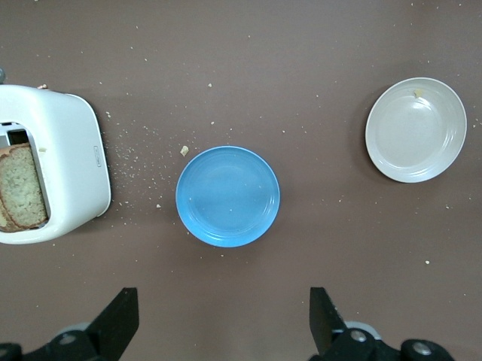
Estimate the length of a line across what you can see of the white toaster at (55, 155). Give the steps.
True size: about 22.0 cm
Edge pixels: (55, 92), (55, 237)
Apparent size = 237 - 92 = 145 px
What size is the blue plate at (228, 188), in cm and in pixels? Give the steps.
True size: about 19.8 cm
Edge pixels: (176, 196), (279, 196)
Apparent size = 279 - 176 = 103 px
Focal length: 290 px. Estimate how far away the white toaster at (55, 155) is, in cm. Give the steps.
Distance = focal length * true size / apparent size = 290 * 22.0 / 145 = 44.0 cm
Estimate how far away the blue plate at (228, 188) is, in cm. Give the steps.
Distance = focal length * true size / apparent size = 290 * 19.8 / 103 = 55.7 cm
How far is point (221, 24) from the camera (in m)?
0.525
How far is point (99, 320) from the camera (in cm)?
11.7
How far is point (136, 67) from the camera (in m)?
0.532
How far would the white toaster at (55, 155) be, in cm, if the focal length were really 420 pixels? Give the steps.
Distance = focal length * true size / apparent size = 420 * 22.0 / 145 = 63.7 cm
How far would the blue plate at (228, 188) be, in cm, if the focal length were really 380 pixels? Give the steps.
Distance = focal length * true size / apparent size = 380 * 19.8 / 103 = 73.0 cm
